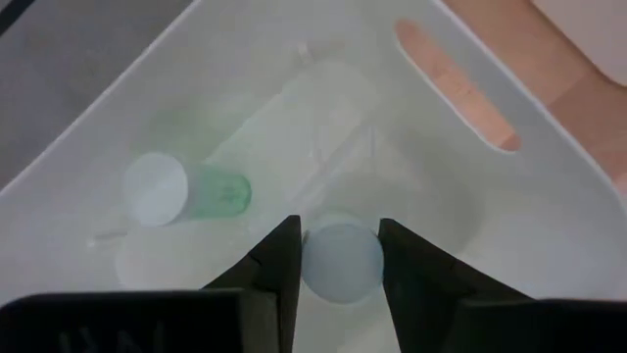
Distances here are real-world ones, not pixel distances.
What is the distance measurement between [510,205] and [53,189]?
193mm

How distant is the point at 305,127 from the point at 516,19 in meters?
0.12

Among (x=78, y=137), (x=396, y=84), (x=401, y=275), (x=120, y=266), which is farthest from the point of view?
(x=120, y=266)

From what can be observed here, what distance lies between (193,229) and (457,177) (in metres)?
0.14

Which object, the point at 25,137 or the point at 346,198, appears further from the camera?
the point at 25,137

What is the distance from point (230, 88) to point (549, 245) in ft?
0.56

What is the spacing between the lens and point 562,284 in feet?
0.50

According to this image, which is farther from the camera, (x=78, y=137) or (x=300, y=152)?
(x=300, y=152)

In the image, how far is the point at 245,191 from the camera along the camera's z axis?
0.539 ft

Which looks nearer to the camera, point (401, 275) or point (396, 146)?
point (401, 275)

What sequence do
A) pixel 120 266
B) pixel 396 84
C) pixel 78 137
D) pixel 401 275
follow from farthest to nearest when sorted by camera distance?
pixel 120 266 > pixel 396 84 > pixel 78 137 > pixel 401 275

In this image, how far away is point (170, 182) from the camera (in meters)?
0.11

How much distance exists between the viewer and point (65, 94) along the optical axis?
19.0 centimetres

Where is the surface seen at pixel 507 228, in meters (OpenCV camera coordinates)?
(0.095, 0.024, 0.157)

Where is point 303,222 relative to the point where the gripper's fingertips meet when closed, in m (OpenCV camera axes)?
(-0.017, 0.003, 0.059)

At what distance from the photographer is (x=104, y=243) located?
0.17 meters

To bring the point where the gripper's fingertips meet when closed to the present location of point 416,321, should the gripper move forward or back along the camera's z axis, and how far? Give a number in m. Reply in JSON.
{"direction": "back", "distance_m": 0.037}

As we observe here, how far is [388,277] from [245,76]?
0.10 m

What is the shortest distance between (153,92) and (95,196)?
0.06 metres

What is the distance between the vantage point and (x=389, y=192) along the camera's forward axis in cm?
16.3

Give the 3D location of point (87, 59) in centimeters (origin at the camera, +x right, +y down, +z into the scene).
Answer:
(-13.8, -7.3, 18.9)

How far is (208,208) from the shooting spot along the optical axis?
13.0cm

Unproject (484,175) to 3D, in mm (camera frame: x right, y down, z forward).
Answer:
(79, -2, 148)

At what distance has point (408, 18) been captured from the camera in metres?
0.10

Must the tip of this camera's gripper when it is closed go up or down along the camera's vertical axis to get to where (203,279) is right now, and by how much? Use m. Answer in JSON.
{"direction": "down", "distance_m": 0.037}

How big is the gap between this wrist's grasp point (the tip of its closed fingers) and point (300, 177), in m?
0.07

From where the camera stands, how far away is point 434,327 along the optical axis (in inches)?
2.50
